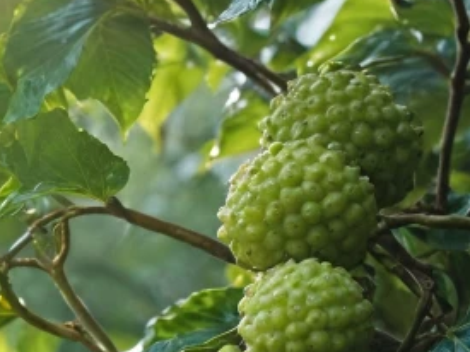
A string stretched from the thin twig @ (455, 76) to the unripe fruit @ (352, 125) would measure 7.9 centimetres.
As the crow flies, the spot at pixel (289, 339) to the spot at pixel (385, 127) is 8.5 centimetres.
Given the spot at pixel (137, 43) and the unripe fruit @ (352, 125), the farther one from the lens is the spot at pixel (137, 43).
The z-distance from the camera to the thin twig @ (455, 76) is 64.4 centimetres.
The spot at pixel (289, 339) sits 54.2 centimetres from the camera.
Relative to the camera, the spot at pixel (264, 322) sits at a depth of 54.8 centimetres.
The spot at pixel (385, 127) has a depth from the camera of 58.4 centimetres.
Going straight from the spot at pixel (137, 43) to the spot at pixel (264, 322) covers 17.2 centimetres.
